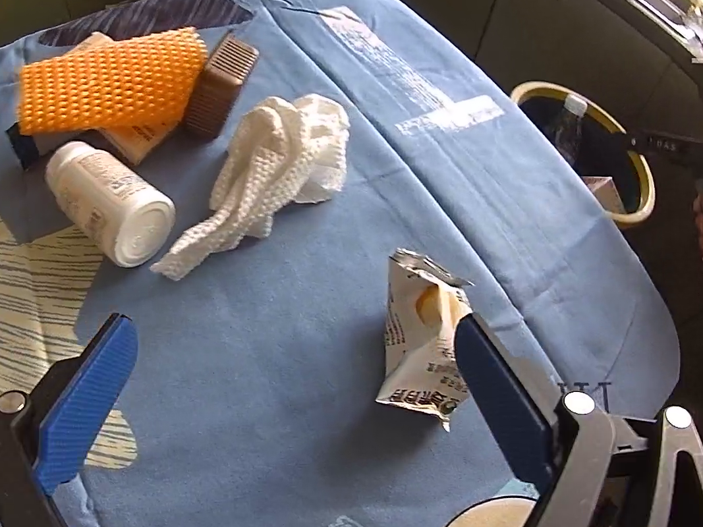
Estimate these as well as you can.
[request] Suppose the image is cut in two down the middle and only the left piece is saved. Is the brown ribbed box located at x=219, y=84 in the saved piece?
[reply] yes
[request] To push the white pill bottle located at x=117, y=209 off the nearer of the photo's left and right edges, which side of it do I poke, left or right?
[reply] right
